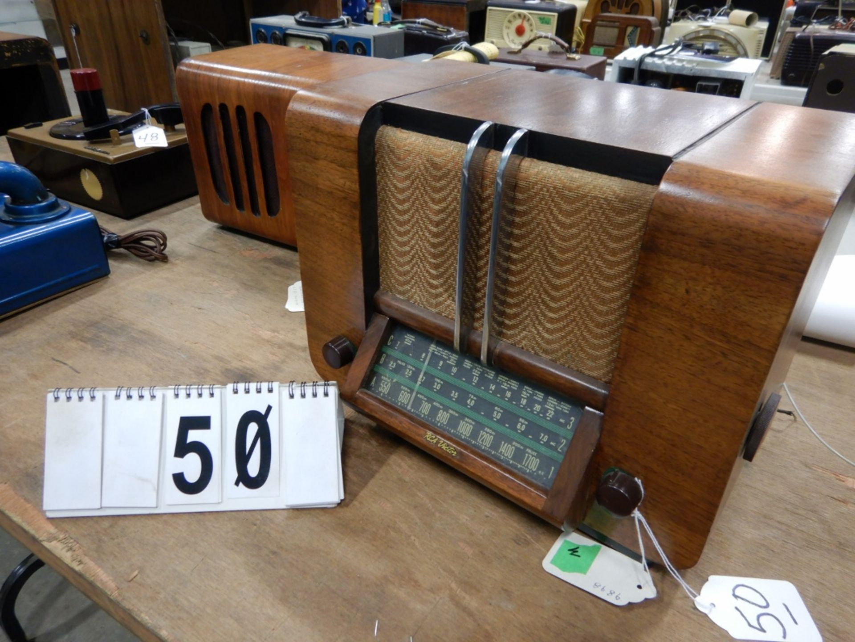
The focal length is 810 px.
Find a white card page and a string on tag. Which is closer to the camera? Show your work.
White card page: at (310, 447), depth ≈ 68.0 cm
String on tag: at (664, 557), depth ≈ 59.6 cm
Comparison: 59.6 < 68.0
Closer: string on tag
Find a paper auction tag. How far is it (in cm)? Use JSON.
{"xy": [598, 569], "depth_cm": 61.8}
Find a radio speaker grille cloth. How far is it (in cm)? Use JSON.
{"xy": [534, 257], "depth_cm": 59.2}
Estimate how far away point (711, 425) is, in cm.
53.0
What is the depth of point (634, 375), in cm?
55.0
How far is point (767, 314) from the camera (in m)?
0.49
